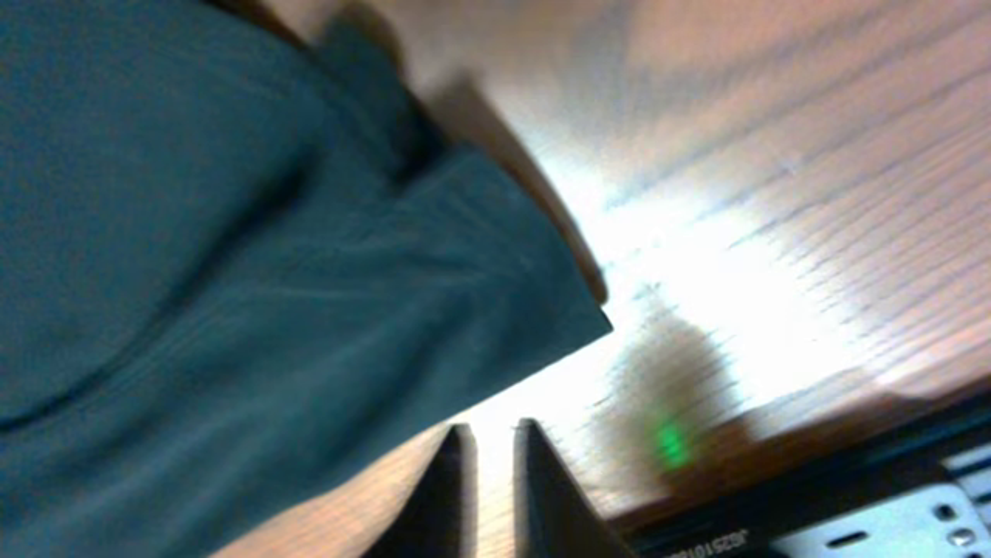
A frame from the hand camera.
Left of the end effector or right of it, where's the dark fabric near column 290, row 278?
Left
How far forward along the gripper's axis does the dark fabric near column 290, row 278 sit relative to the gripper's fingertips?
10.3 centimeters
